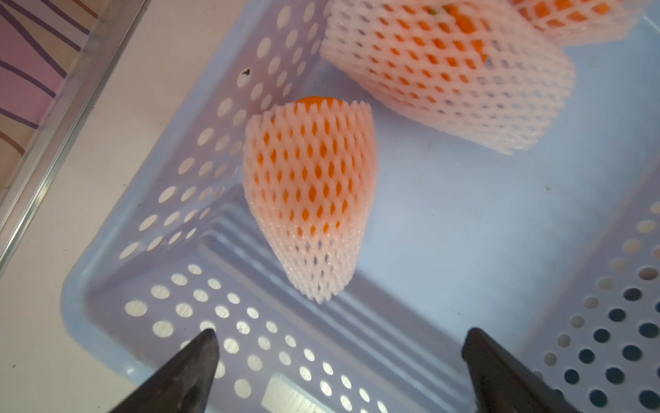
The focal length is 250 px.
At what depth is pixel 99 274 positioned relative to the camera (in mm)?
108

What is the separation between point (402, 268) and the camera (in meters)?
0.183

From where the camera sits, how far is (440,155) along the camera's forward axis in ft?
0.575

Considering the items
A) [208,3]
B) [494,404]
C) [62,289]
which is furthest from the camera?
[208,3]

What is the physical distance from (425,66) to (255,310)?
165mm

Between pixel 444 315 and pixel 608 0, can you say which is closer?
pixel 608 0

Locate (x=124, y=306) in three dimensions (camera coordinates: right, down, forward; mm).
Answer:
(-89, 41, 116)

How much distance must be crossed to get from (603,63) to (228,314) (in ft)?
0.968

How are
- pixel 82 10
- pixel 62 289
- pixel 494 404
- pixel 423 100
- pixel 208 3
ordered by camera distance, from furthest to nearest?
pixel 82 10 → pixel 208 3 → pixel 423 100 → pixel 62 289 → pixel 494 404

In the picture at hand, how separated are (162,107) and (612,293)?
1.040ft

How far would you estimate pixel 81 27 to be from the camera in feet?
0.711

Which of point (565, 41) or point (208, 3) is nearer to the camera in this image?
point (565, 41)

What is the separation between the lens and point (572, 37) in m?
0.131

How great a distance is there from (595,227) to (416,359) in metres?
0.159

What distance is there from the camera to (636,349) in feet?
0.429

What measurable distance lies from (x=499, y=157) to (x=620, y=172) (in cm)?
9.0

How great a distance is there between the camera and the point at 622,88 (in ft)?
0.555

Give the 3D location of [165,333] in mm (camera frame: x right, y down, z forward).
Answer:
(-73, 53, 118)

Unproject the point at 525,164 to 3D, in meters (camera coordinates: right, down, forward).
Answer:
(0.141, -0.028, 0.175)

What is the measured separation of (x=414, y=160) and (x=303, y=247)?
0.100 metres

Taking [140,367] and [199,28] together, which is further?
[199,28]

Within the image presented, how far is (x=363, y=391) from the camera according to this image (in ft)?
0.553

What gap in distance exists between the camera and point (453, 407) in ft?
0.620
